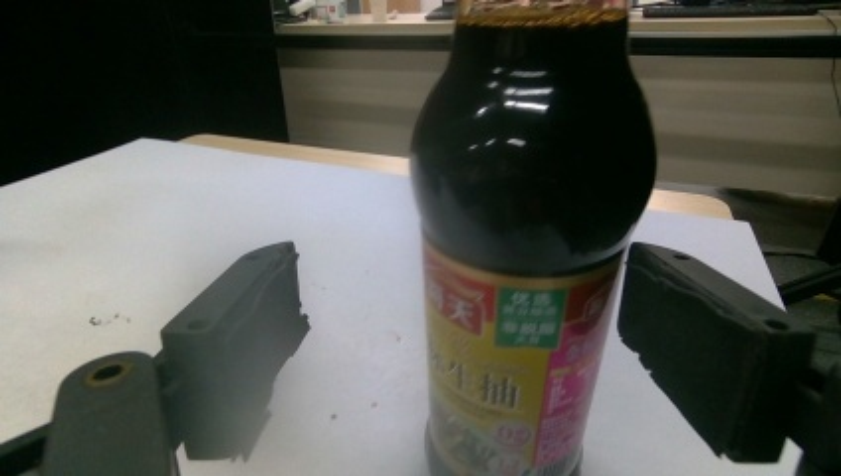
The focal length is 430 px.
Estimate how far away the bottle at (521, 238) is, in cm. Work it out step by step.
Actual size ≈ 4.2 cm
Edges: (423, 238), (627, 238)
Size in pixels = 627 - 423 = 204 px
Depth = focal length * actual size / size in pixels = 430 * 4.2 / 204 = 8.9 cm
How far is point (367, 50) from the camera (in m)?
1.49
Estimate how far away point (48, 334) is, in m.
0.29
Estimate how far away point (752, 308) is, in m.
0.07
